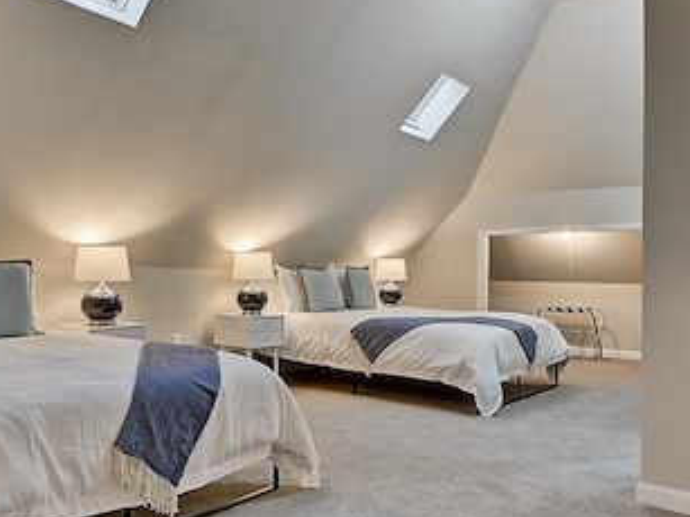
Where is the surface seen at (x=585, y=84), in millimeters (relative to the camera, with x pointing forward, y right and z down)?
(6117, 2042, -1485)

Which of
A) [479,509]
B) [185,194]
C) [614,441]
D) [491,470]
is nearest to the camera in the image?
[479,509]

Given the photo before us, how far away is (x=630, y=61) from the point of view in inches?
228

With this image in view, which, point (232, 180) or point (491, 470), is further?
point (232, 180)

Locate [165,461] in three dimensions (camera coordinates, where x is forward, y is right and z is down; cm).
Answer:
(240, -65, 73)

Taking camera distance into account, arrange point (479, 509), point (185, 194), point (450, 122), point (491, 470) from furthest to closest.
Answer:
1. point (450, 122)
2. point (185, 194)
3. point (491, 470)
4. point (479, 509)

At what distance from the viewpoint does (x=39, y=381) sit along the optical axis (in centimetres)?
240

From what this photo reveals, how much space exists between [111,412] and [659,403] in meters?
2.16

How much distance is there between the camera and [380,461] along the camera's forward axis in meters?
3.47

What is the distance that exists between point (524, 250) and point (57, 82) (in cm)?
590

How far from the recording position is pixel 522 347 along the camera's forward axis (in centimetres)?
497

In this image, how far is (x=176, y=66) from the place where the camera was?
392 centimetres

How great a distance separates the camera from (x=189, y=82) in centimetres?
407

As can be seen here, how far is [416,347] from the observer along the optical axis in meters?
4.84

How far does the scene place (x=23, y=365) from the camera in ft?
8.99

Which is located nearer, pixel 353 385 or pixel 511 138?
pixel 353 385

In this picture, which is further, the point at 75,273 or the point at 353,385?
the point at 353,385

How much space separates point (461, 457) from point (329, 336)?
2.05 m

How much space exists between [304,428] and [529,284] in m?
5.85

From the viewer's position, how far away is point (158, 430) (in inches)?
94.7

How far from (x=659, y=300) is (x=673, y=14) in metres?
1.15

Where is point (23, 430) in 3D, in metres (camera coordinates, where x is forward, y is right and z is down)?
(2.05, -1.00, 0.54)

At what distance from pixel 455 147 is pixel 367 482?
4166 mm
